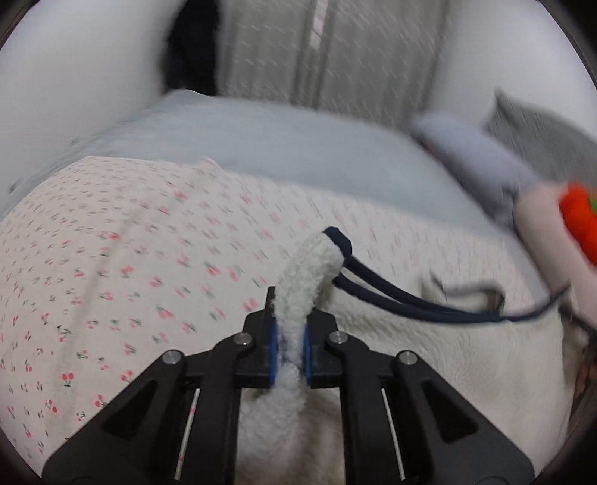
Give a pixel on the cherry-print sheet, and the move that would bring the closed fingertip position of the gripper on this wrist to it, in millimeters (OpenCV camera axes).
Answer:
[131,261], offset (-175, -8, 82)

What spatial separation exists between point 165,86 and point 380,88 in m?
2.017

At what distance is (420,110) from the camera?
1771 millimetres

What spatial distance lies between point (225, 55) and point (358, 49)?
1203 mm

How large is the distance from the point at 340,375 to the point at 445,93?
8.372 ft

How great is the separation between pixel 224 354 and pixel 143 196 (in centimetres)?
33.4

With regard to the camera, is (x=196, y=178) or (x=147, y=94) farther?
(x=147, y=94)

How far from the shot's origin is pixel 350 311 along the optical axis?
8.07 inches

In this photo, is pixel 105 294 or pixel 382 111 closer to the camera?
pixel 105 294

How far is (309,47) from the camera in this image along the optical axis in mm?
1497

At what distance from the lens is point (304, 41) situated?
4.800 feet

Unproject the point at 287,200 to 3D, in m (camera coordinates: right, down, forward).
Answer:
(-0.002, -0.060, 0.374)

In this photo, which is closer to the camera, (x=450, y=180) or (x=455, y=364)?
(x=455, y=364)

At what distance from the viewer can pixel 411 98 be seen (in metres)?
1.716

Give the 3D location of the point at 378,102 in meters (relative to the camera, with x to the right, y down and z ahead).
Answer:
(0.859, -1.286, 1.794)

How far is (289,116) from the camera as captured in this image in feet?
3.017

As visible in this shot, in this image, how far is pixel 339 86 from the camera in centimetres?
173.5

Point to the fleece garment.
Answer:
[429,358]

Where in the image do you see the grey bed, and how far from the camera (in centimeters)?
[280, 149], 57.1 centimeters

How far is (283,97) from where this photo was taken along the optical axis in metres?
1.816
